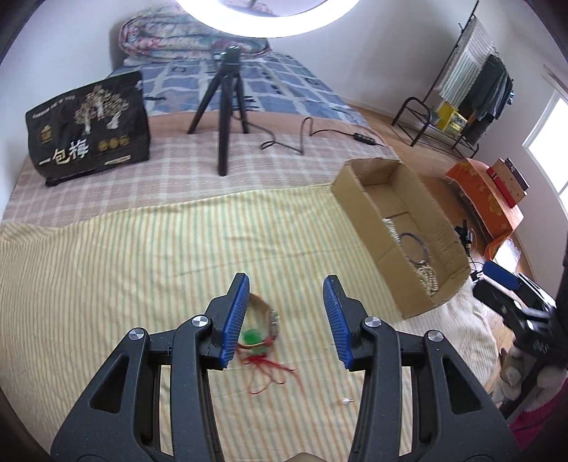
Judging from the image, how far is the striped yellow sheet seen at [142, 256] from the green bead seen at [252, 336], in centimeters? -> I'd say 15.4 cm.
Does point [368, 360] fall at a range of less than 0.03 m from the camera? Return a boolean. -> false
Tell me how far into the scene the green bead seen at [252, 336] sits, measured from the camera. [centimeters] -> Looks like 20.1 cm.
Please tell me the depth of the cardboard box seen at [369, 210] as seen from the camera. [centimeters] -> Approximately 28.7 cm.
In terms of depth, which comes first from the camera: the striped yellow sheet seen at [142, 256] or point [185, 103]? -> Pretty sure it's the striped yellow sheet seen at [142, 256].
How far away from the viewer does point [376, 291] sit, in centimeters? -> 27.4 cm or so.
